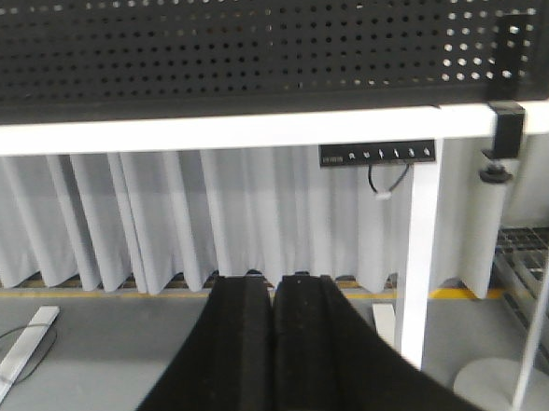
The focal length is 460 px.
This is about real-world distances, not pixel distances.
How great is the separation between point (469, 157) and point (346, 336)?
4.371ft

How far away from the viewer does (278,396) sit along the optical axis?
7.4cm

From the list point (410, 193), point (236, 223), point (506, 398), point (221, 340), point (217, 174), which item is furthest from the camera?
point (236, 223)

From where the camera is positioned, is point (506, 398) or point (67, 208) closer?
point (506, 398)

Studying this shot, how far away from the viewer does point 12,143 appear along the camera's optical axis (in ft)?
1.798

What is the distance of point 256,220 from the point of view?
1438 mm

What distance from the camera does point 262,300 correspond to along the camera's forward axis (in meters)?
0.103

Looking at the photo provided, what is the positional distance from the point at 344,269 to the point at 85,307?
854 millimetres

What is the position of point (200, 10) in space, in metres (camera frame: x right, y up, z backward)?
(-0.079, 0.208, -0.484)

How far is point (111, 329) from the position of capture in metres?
1.433

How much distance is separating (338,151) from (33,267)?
147.5 centimetres

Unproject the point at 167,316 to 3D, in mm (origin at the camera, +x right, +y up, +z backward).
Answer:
(-336, -349, -1468)

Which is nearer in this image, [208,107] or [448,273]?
[208,107]

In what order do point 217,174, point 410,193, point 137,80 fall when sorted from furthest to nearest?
point 217,174 > point 410,193 > point 137,80

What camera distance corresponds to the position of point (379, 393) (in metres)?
0.069

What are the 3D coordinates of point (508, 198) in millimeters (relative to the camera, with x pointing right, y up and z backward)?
(754, 22, -1507)

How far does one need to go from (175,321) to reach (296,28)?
3.780 feet

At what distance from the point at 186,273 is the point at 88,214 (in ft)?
1.157

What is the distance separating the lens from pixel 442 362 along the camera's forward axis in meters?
1.270

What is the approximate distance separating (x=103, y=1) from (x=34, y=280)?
1.412 meters

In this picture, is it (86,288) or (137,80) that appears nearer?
(137,80)

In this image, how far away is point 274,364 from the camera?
8.2 centimetres

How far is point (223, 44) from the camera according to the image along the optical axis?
1.639 feet
